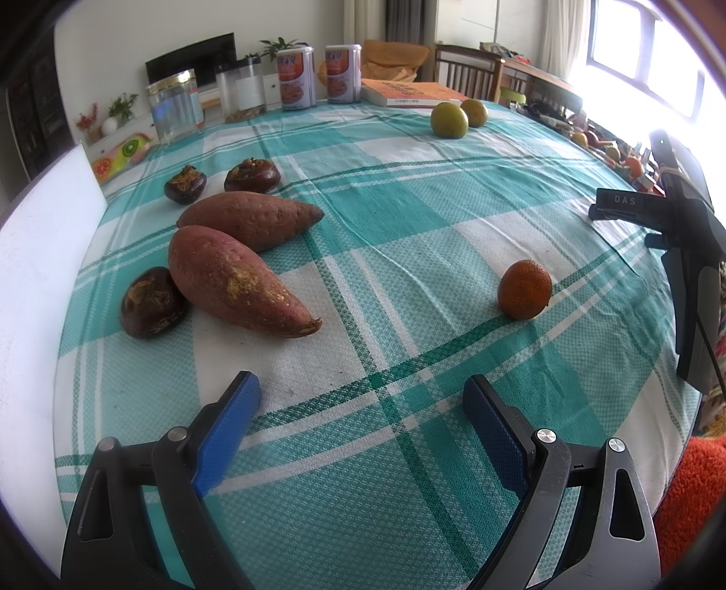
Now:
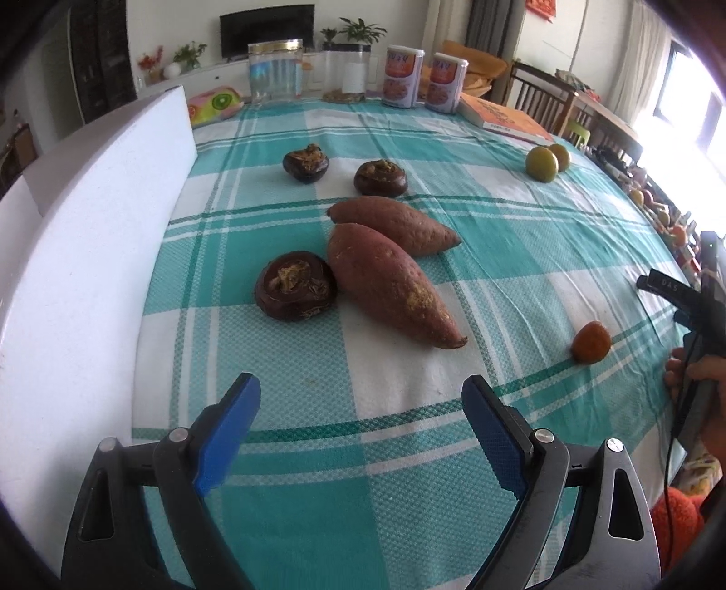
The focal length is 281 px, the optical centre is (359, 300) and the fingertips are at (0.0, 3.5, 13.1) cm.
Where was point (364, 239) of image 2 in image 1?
[186, 238]
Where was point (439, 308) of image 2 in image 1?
[267, 290]
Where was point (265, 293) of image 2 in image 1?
[122, 315]
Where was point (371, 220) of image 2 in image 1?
[206, 217]
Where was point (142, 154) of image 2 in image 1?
[45, 216]
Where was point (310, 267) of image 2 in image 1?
[155, 280]
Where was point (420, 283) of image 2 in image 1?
[241, 267]
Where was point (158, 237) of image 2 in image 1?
[68, 287]
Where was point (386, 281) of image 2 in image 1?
[203, 273]
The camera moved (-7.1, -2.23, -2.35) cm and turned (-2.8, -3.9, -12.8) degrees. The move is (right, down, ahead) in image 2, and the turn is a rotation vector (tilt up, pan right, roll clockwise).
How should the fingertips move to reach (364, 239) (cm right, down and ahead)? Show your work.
Same point in image 1: (186, 238)
Lens distortion: too large to triangulate
Estimated depth: about 14.7 cm
Right of the camera = (x - centre x) * depth / focal length = (364 - 359) * 14.7 / 281 = 0.3 cm
Down from the camera = (y - centre y) * depth / focal length = (239 - 300) * 14.7 / 281 = -3.2 cm
Offset = (right, down, depth) - fingertips = (0.3, -3.2, 14.7) - (0.0, 3.5, 13.1) = (0.3, -6.7, 1.6) cm
Between the fingers? no
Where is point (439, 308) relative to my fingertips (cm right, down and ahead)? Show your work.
Same point in image 1: (267, 290)
Lens distortion: small
Without the rotation = (267, 290) rotated by (2.8, 3.9, 12.8) degrees = (293, 259)
Shift in x = 293 - 439 = -146 px
Pixels from centre = 293 - 359 = -66 px
Depth = (focal length * move right - pixels from centre * move ahead) / shift = (281 * (-7.1) - (-66) * (-2.35)) / (-146) = (-1995.1 - 155.1) / (-146) = -2150.2 / (-146) = 14.7 cm
Right of the camera = (x - centre x) * depth / focal length = (439 - 359) * 14.7 / 281 = 4.2 cm
Down from the camera = (y - centre y) * depth / focal length = (308 - 300) * 14.7 / 281 = 0.4 cm
Offset = (right, down, depth) - fingertips = (4.2, 0.4, 14.7) - (0.0, 3.5, 13.1) = (4.2, -3.1, 1.6) cm
Between the fingers? no
